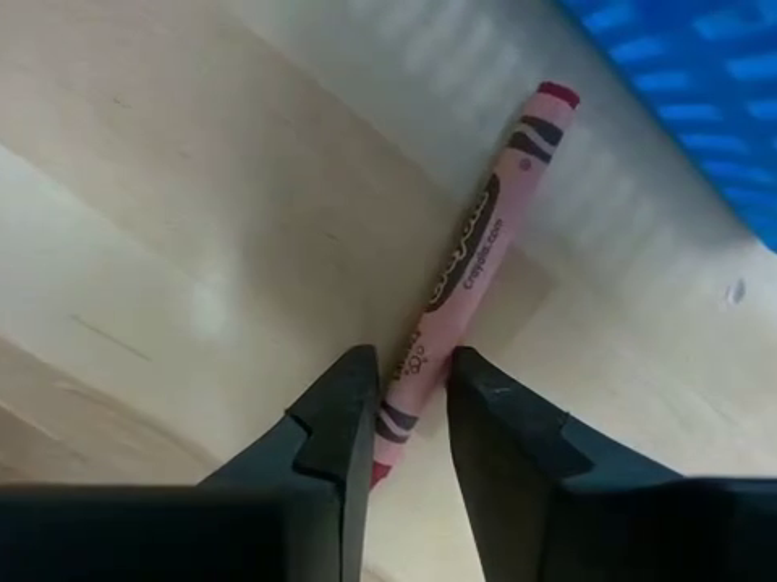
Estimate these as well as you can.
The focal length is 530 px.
Vertical direction of the blue bin seen at (761, 113) from the red crayon seen at (468, 282) in the frame: up
The horizontal direction the blue bin seen at (761, 113) must move in the image to reach the red crayon seen at (468, 282) is left.
